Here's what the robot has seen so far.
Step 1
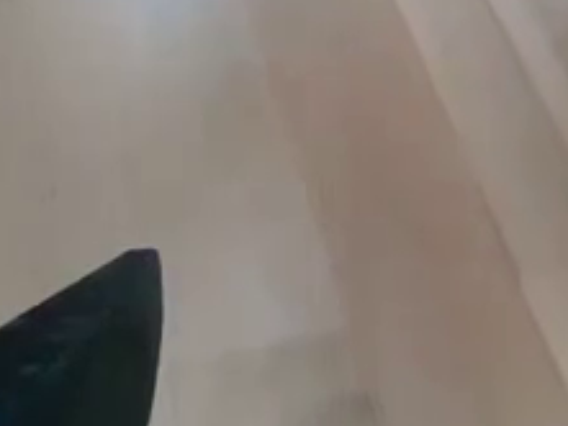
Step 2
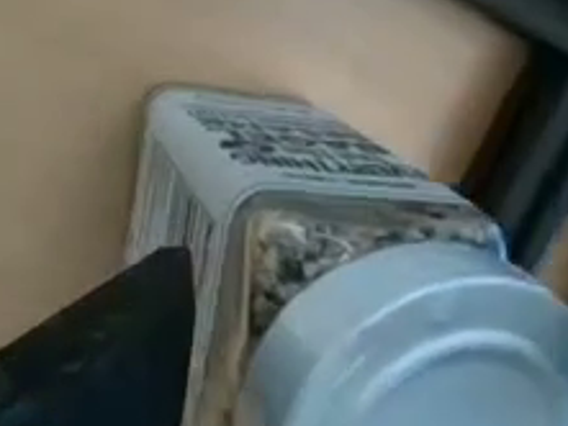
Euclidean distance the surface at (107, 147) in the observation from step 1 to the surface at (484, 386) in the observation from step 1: 0.12 meters
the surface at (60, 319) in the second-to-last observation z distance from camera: 0.08 meters
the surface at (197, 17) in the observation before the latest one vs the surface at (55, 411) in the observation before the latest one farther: The surface at (197, 17) in the observation before the latest one
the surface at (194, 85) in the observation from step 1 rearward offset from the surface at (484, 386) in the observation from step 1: 0.04 meters
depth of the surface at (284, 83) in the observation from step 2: 0.19 meters
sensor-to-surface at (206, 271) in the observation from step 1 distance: 0.21 meters
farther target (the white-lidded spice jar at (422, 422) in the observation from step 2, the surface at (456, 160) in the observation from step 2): The surface at (456, 160) in the observation from step 2
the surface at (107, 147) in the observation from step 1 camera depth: 0.23 meters
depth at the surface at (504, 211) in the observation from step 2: 0.21 meters
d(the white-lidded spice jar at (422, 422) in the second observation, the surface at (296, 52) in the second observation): 0.11 meters
